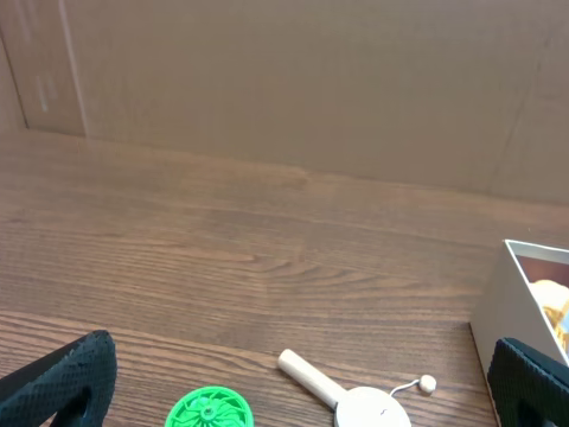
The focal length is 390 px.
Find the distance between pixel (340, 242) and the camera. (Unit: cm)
44 centimeters.
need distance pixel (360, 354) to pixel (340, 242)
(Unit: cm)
16 centimeters.
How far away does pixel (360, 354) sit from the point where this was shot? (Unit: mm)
307 millimeters.
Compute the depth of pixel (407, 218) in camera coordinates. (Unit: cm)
51 centimeters.
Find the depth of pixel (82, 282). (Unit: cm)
36 centimeters.
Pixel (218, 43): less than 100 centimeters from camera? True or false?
True.
